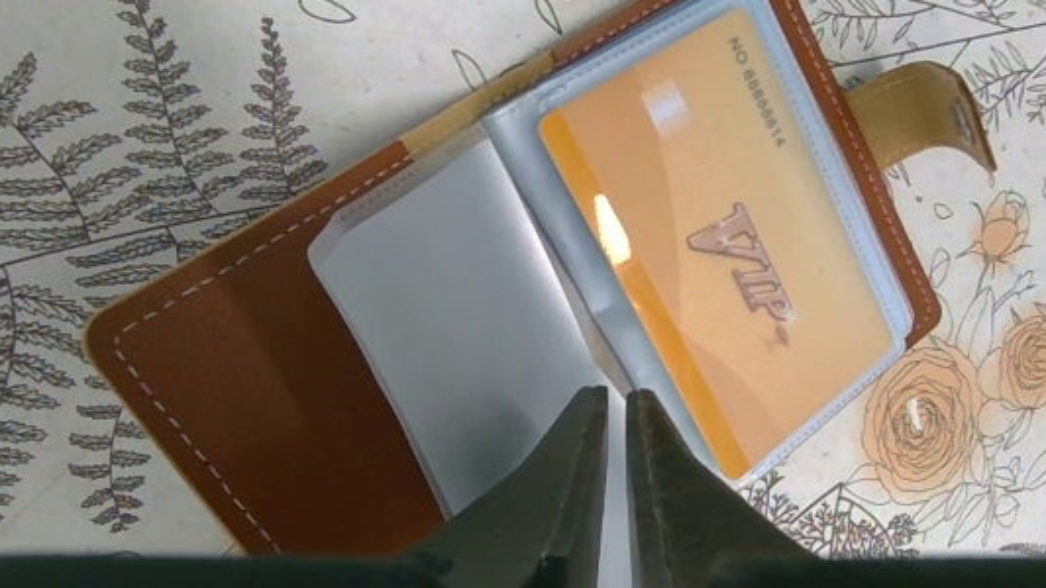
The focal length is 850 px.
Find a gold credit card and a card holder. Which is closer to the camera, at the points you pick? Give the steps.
Gold credit card: pixel (685, 163), depth: about 17.0 cm
Card holder: pixel (224, 349), depth: about 13.1 cm
Compare the depths: 13.1 < 17.0
Answer: card holder
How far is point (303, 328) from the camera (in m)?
0.137
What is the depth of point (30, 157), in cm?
13.7
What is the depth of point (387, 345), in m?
0.141
